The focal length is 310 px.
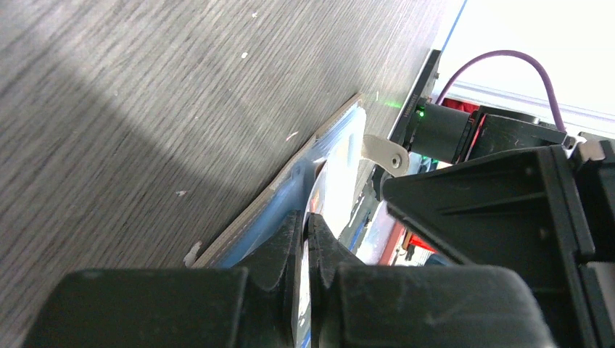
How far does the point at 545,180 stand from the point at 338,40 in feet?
0.366

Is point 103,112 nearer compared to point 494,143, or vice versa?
point 103,112

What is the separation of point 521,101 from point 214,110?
2.392 feet

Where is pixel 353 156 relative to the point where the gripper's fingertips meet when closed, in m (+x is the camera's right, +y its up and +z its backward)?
(0.034, 0.031, -0.062)

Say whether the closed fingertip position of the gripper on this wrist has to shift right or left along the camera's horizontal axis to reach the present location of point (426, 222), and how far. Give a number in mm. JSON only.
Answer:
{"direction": "right", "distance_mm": 65}

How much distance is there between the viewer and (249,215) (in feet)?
0.417

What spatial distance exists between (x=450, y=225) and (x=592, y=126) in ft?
2.163

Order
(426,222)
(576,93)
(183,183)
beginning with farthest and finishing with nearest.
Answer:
(576,93)
(426,222)
(183,183)

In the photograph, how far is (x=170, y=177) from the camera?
8.5cm

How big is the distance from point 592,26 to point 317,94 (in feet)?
1.885

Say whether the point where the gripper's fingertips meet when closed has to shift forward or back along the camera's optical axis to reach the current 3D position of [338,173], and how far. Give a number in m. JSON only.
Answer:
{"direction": "forward", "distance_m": 0.051}

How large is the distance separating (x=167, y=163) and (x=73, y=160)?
23 mm

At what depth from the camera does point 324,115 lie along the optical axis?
16.4cm

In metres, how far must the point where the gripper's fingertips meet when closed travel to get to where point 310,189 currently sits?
0.023

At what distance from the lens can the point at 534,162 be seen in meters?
0.145

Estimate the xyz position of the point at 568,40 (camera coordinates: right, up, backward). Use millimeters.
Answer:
(427, 222, -508)

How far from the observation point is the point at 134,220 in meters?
0.079

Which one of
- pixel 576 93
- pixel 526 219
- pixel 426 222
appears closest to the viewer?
pixel 526 219

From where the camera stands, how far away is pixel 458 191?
0.535ft

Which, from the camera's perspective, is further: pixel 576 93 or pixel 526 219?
pixel 576 93

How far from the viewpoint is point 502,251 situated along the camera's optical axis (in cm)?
14.2

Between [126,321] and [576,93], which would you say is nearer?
[126,321]

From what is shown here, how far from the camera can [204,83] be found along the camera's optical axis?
0.084 m

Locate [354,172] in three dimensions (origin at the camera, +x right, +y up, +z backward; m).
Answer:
(0.033, 0.002, -0.224)

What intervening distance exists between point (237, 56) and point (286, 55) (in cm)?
2.7

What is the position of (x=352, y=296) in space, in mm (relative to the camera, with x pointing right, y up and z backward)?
(5, -12, -32)

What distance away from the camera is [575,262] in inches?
4.75
